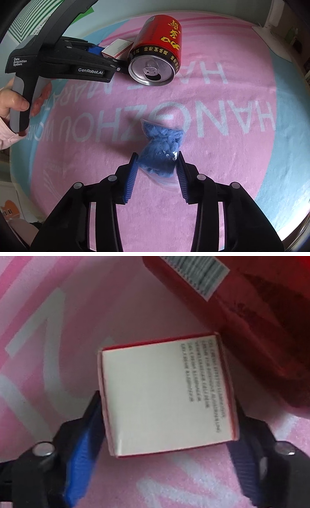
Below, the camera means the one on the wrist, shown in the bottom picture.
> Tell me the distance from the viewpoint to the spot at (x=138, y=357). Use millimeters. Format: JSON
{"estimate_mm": 92}
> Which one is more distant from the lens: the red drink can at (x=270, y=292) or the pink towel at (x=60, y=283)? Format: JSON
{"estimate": "pink towel"}
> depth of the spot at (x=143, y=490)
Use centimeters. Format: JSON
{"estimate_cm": 12.5}
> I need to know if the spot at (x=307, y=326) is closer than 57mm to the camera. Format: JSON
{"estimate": false}
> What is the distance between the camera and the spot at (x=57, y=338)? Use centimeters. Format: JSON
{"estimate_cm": 13.8}
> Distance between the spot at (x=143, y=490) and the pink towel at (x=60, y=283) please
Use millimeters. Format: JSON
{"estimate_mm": 124}
